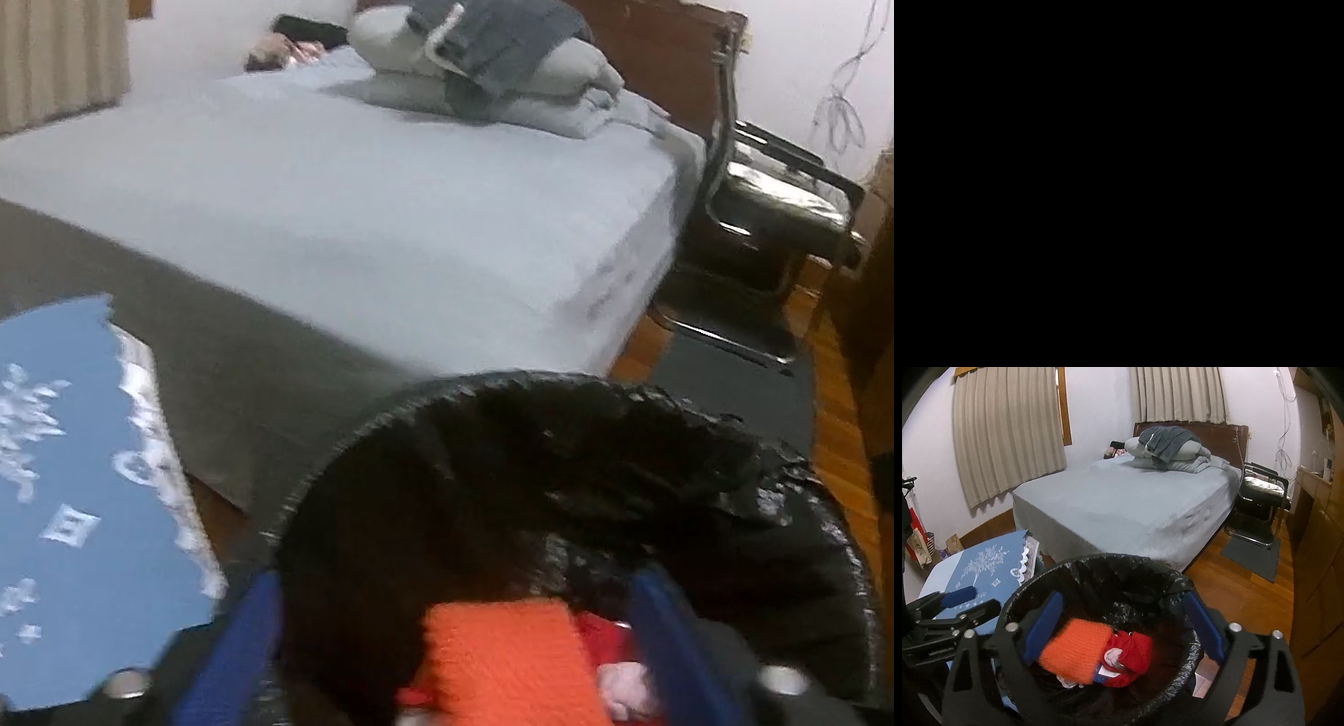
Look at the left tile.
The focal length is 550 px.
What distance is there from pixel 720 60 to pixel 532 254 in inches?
41.37

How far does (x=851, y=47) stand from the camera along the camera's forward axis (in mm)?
1535

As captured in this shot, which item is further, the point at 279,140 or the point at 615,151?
the point at 615,151

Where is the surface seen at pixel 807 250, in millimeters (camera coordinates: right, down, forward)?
(1012, -346, 1293)

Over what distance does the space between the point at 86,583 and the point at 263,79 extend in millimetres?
2062

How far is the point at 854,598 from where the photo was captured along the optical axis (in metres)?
0.219

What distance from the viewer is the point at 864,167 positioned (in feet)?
5.696

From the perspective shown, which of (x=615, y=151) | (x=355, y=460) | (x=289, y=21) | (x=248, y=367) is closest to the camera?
(x=355, y=460)

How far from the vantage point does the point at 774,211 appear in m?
1.292

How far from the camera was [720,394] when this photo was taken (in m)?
1.299

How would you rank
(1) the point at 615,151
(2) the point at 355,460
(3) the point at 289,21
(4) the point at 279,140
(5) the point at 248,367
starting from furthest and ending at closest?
(3) the point at 289,21 > (1) the point at 615,151 > (4) the point at 279,140 > (5) the point at 248,367 > (2) the point at 355,460

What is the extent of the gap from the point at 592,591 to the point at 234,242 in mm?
572

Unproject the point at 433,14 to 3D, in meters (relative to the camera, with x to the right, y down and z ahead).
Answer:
(-0.040, -0.971, 1.301)

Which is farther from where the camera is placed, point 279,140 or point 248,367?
point 279,140

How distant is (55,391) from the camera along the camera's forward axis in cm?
32.2

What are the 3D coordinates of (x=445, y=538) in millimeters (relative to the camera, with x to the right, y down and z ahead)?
(-1, 114, 344)

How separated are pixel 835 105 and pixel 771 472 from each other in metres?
2.315

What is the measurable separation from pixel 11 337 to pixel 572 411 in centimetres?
46.7

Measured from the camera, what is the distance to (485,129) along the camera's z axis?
1350 mm

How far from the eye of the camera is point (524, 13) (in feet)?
4.007

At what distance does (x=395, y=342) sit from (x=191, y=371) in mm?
358

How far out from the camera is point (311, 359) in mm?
575

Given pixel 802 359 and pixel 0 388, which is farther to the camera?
pixel 802 359
